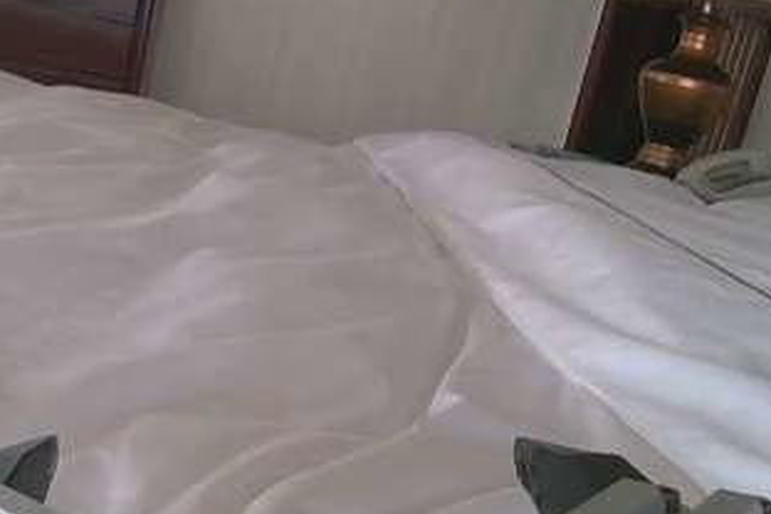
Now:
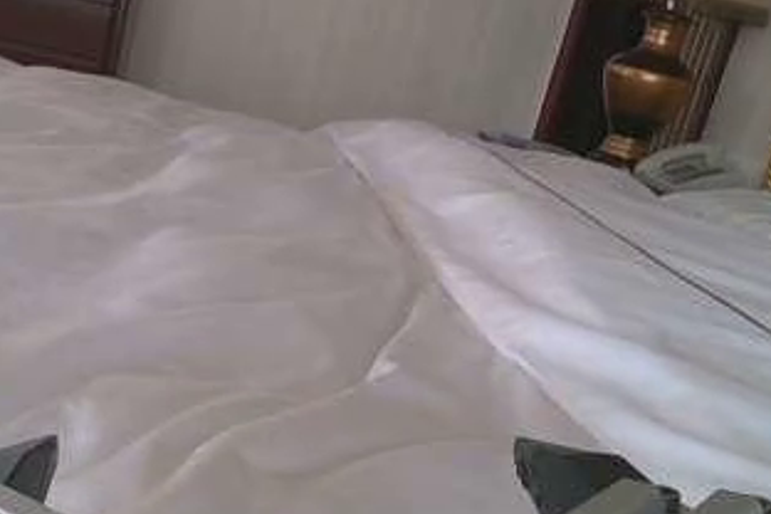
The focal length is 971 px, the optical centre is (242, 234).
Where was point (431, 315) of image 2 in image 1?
[487, 338]
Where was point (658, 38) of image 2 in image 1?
[695, 42]
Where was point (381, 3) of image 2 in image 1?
[405, 16]
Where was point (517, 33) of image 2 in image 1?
[545, 43]
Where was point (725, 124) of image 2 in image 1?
[767, 130]
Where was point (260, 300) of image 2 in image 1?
[305, 326]
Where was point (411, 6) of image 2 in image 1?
[436, 18]
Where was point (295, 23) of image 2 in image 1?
[318, 38]
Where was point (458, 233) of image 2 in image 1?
[507, 248]
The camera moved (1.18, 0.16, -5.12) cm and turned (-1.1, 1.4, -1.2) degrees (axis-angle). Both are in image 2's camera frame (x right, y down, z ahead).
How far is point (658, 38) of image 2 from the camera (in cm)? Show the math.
In image 1: (695, 42)
Lens distortion: small
With the camera's turn undone = (695, 42) rotated by (1.1, -1.4, 1.2) degrees = (672, 34)
Parallax in x = 672 - 658 = 14 px
Pixels from centre = 672 - 242 = 430 px
Depth = (focal length * move right - pixels from centre * move ahead) / parallax = (971 * 1.18 - 430 * (-5.12)) / 14 = (1145.78 - (-2201.6)) / 14 = 3347.38 / 14 = 239.1 cm
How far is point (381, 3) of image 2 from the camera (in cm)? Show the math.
In image 1: (405, 16)
Lens distortion: small
With the camera's turn undone = (405, 16) rotated by (1.1, -1.4, 1.2) degrees = (386, 0)
Parallax in x = 386 - 381 = 5 px, too small to triangulate
Estimated depth ≈ 357.5 cm
